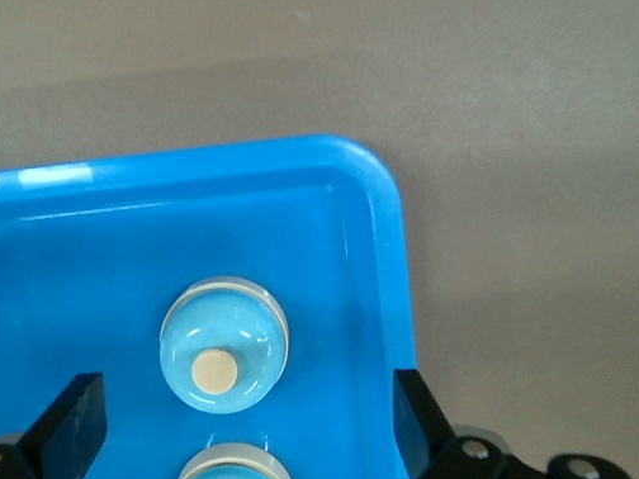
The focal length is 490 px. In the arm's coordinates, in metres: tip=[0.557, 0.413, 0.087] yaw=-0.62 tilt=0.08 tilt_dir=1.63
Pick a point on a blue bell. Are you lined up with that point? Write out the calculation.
Blue bell: pixel (222, 346)
Going straight down, the gripper lands at: (262, 324)
Error right in the image ≈ -0.017 m
Error up in the image ≈ -0.009 m
Image right, in the arm's axes = (cos(yaw), sin(yaw)) = (cos(-0.62), sin(-0.62)) = (0.814, -0.581)
Image up, in the arm's axes = (-sin(yaw), cos(yaw)) = (0.581, 0.814)
Move = error right · image right + error up · image up = -0.017 · (0.814, -0.581) + (-0.009) · (0.581, 0.814) = (-0.019, 0.003) m
Target = tip + move = (0.557, 0.413) + (-0.019, 0.003) = (0.538, 0.416) m
Distance to move = √((-0.019)² + 0.003²) = 0.019 m
Lined up (within 0.02 m)? 0.019 < 0.02, so yes
